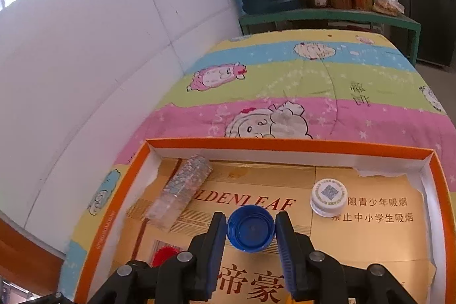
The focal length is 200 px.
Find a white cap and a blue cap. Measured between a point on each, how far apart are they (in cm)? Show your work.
White cap: at (329, 195), depth ≈ 14.6 cm
Blue cap: at (251, 227), depth ≈ 12.9 cm
Gap in the image plane ≈ 6.2 cm
Depth gap = 14.6 − 12.9 = 1.7 cm
Straight-line distance = √(gap in the image plane² + depth gap²) = √(6.2² + 1.7²) = 6.4 cm
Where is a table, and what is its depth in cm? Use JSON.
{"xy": [319, 79], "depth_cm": 27.8}
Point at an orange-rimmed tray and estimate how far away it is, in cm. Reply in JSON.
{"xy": [286, 145], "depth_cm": 17.0}
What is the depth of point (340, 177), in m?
0.167
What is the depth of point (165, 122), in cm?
28.7
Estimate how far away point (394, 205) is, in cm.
13.7
